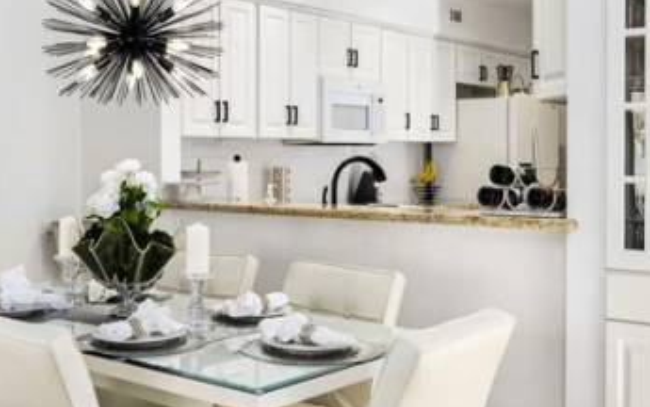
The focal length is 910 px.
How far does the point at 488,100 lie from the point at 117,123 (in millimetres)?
3220

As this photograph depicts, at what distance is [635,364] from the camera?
3183mm

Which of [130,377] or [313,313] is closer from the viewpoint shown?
[130,377]

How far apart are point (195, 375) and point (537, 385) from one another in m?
1.74

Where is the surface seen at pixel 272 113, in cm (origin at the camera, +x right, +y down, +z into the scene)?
(-31, -52, 527)

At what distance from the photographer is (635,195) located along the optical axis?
3185 millimetres

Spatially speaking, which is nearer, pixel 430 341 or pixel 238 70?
pixel 430 341

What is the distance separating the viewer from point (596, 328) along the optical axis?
3278 mm

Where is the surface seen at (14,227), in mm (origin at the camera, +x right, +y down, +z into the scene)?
(-1643, 124, 4715)

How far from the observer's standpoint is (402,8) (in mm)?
6331

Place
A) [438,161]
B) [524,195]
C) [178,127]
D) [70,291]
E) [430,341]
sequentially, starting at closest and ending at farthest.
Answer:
[430,341] < [70,291] < [524,195] < [178,127] < [438,161]

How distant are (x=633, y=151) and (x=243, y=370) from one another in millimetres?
1687

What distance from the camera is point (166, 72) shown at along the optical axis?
10.6 feet

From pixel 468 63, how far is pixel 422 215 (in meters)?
3.85

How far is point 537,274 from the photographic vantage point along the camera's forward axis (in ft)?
11.3

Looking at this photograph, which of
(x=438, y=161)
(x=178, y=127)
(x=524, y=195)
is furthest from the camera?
(x=438, y=161)

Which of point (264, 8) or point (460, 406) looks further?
point (264, 8)

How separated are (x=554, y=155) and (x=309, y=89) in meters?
2.29

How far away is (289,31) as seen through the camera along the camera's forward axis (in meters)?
5.39

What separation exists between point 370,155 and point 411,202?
1.94 ft

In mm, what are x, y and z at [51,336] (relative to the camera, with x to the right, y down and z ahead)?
(-607, 294, 1989)

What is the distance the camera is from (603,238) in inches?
128

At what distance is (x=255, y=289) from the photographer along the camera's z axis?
4.14 metres
